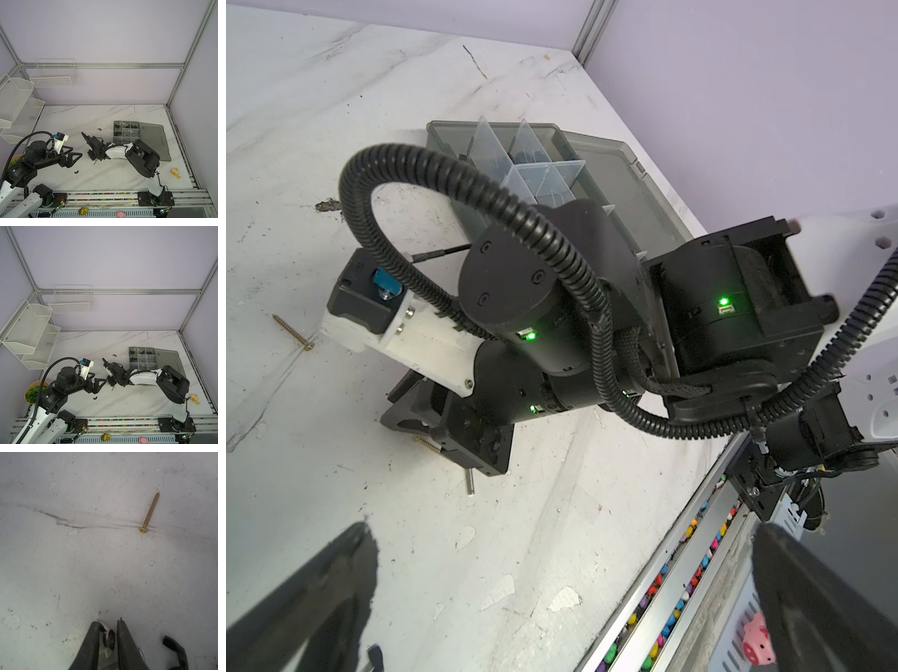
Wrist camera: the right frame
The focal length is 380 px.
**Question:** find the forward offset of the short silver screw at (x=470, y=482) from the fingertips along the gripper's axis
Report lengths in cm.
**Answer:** Approximately 16.8 centimetres.

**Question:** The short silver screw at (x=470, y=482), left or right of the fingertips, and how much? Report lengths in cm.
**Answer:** Left by 7.9 centimetres.

